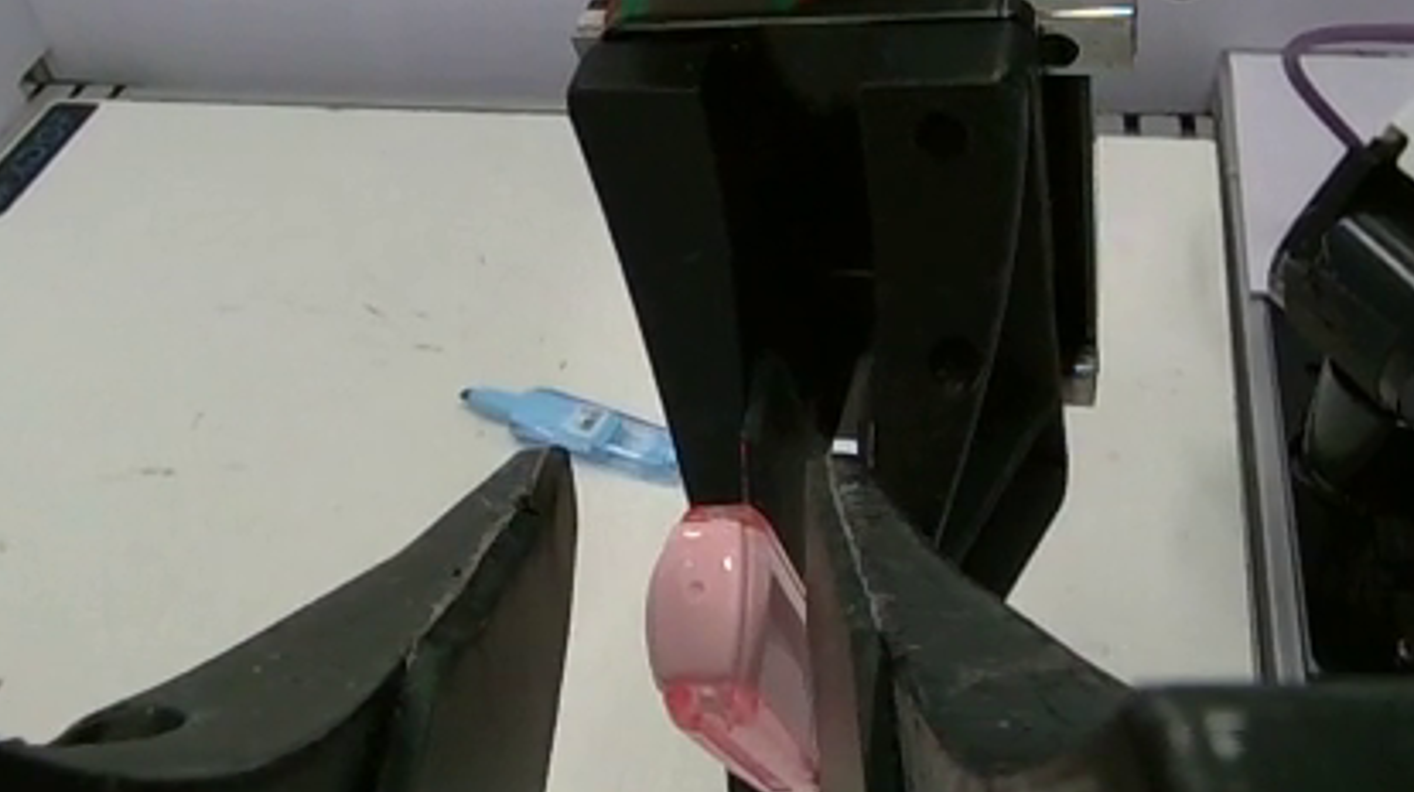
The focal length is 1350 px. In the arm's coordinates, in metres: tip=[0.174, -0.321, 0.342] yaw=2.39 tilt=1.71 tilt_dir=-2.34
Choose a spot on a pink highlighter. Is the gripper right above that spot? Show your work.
Pink highlighter: at (725, 609)
Spot straight below the gripper: (697, 544)
Gap right in the image ≈ 0.004 m
Gap up in the image ≈ -0.009 m
Image right, in the arm's axes = (cos(yaw), sin(yaw)) = (cos(2.39), sin(2.39)) = (-0.731, 0.683)
Image up, in the arm's axes = (-sin(yaw), cos(yaw)) = (-0.683, -0.731)
Move = gap right * image right + gap up * image up = 0.004 * (-0.731, 0.683) + (-0.009) * (-0.683, -0.731) = (0.003, 0.009) m
Target = tip + move = (0.174, -0.321) + (0.003, 0.009) = (0.177, -0.312) m
Length of the move = sqrt(0.003^2 + 0.009^2) = 0.009 m
Lined up (within 0.02 m)? 0.009 < 0.02, so yes
